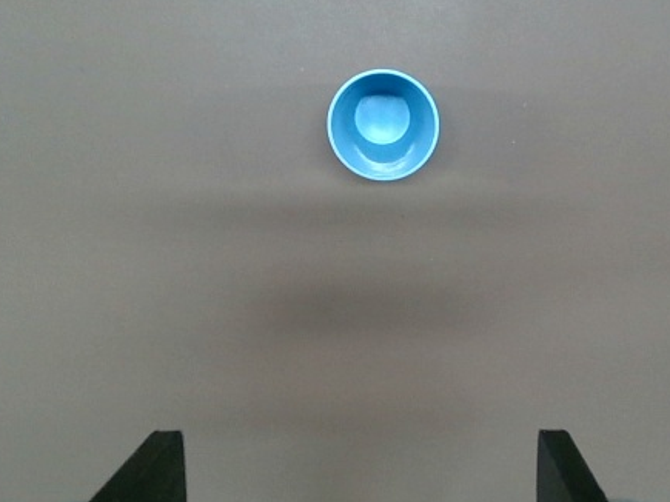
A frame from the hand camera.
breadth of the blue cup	8.9 centimetres
